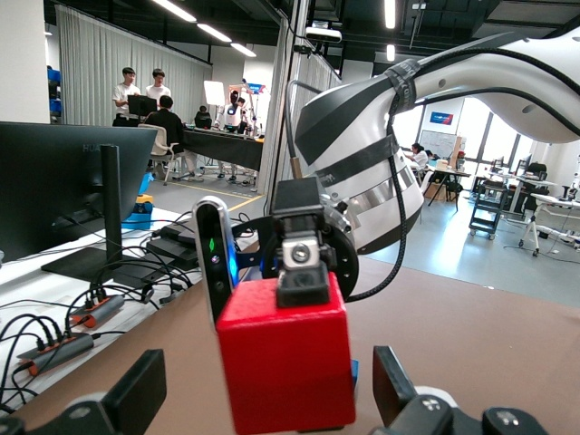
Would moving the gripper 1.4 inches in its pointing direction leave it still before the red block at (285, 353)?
no
